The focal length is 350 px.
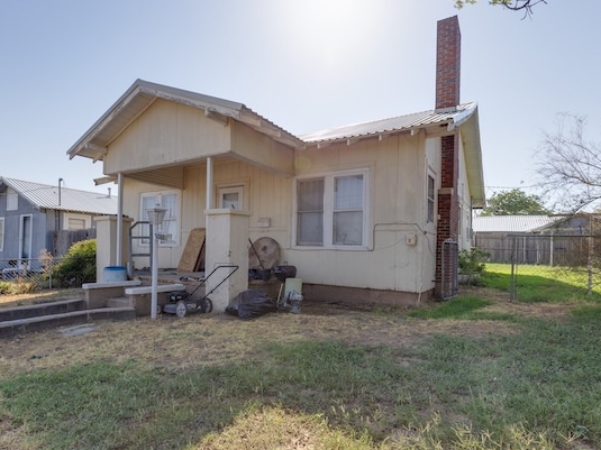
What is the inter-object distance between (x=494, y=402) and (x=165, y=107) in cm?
717

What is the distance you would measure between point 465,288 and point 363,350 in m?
7.11

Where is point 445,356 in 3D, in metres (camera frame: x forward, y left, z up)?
(3.61, -1.53, -1.38)

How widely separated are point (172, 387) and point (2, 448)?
1.06m

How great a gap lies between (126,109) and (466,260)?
992cm

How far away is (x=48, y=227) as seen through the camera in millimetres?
18627

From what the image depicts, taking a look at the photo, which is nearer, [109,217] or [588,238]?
[588,238]

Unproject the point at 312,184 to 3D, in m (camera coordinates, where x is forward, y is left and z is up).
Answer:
(7.89, -0.29, 0.90)

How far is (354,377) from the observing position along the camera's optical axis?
3.07 m

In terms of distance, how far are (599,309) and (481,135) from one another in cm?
690

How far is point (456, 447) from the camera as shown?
6.48ft

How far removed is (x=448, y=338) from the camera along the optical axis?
4.28 m

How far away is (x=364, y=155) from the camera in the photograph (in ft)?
23.5

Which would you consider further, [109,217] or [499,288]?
[499,288]

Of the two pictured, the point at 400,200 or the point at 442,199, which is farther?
the point at 442,199

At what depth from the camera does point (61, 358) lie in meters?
3.90

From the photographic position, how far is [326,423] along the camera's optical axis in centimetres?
232

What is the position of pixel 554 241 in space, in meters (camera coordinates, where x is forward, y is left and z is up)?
(10.06, -7.54, -0.50)

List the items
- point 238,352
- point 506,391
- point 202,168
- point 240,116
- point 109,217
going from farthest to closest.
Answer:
point 202,168
point 109,217
point 240,116
point 238,352
point 506,391

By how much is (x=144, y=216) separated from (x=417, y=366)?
9.64 meters

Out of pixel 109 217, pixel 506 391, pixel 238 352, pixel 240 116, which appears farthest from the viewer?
pixel 109 217

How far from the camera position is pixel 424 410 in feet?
8.12

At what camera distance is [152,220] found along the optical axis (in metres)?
5.90
